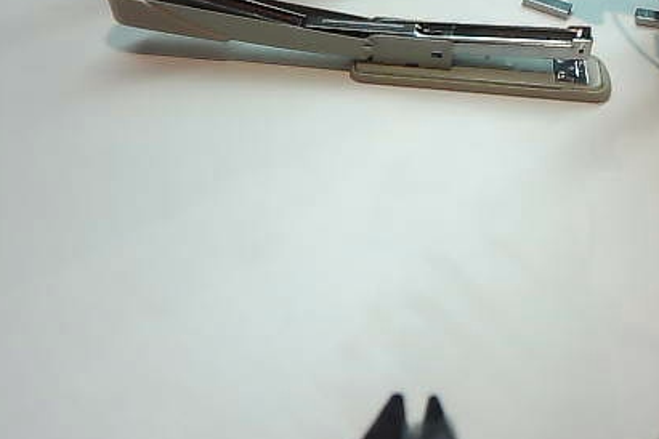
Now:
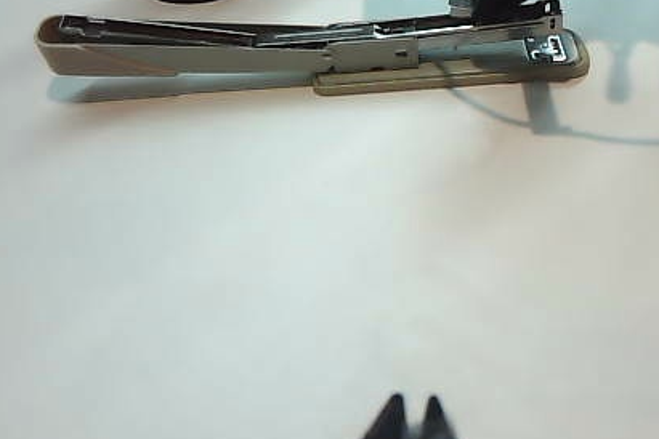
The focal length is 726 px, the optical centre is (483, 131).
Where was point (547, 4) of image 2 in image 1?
[579, 29]
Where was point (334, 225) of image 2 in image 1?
[351, 201]
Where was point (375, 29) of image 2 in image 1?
[416, 28]
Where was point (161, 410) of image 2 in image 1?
[170, 343]
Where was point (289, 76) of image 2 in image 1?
[329, 58]
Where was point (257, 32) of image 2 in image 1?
[307, 14]
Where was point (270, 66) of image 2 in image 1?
[314, 47]
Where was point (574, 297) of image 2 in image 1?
[564, 303]
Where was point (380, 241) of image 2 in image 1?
[392, 223]
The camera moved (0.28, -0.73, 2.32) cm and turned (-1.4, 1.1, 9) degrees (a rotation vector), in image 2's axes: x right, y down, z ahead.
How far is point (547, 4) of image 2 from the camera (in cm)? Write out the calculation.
In image 1: (579, 29)
Lens distortion: small
Corrected for the turn = (579, 29) rotated by (1.4, -1.1, -9) degrees = (547, -2)
Shift in y = -2 − 4 = -6 px, too small to triangulate
Estimated depth ≈ 40.6 cm
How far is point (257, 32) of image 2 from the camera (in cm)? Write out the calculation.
In image 1: (307, 14)
Lens distortion: small
Corrected for the turn = (307, 14) rotated by (1.4, -1.1, -9) degrees = (274, 26)
Shift in x = 274 − 257 = 17 px
Pixels from centre = 274 − 483 = -209 px
Depth = (focal length × move right − pixels from centre × move ahead) / shift = (726 × 0.28 − (-209) × 2.32) / 17 = (203.28 − (-484.88)) / 17 = 688.16 / 17 = 40.5 cm
